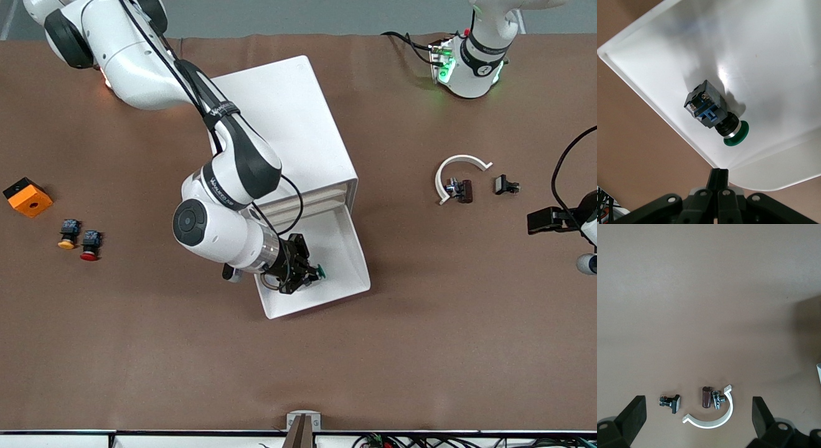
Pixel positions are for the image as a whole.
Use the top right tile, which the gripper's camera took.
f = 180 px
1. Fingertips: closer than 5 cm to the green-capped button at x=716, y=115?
no
